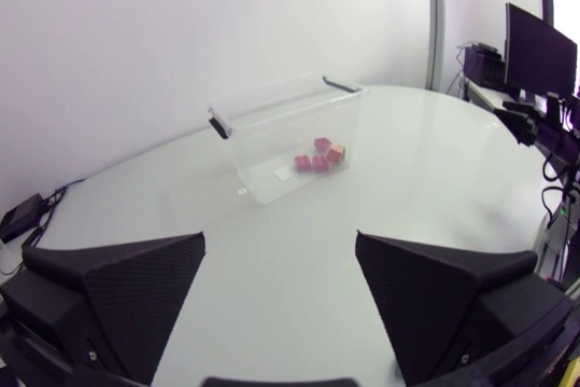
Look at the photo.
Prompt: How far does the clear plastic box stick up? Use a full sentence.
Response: As it sits, the clear plastic box is 0.179 metres tall.

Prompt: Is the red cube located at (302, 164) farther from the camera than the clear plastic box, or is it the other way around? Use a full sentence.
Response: Between the red cube located at (302, 164) and the clear plastic box, the more distant from the lens is the red cube.

